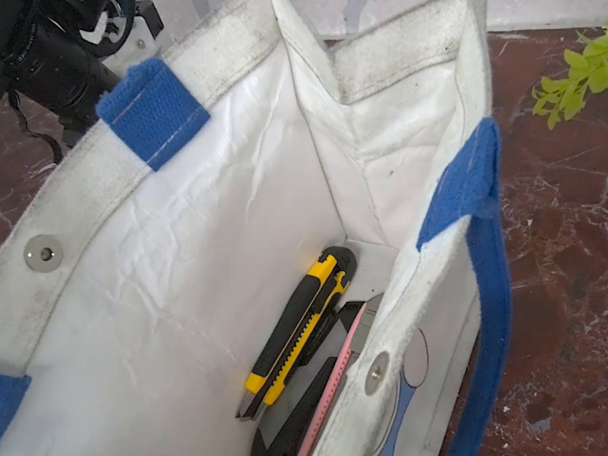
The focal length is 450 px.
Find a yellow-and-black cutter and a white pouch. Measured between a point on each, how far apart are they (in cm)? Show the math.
Yellow-and-black cutter: at (328, 280), depth ~ 38.0 cm
White pouch: at (269, 146), depth ~ 26.6 cm
Gap across the image ~ 7.6 cm
Depth gap = 38.0 - 26.6 = 11.4 cm
Distance = sqrt(gap across the image**2 + depth gap**2) = sqrt(7.6**2 + 11.4**2) = 13.7 cm
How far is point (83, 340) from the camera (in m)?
0.206
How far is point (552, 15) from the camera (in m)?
0.519
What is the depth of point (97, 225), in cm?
20.6
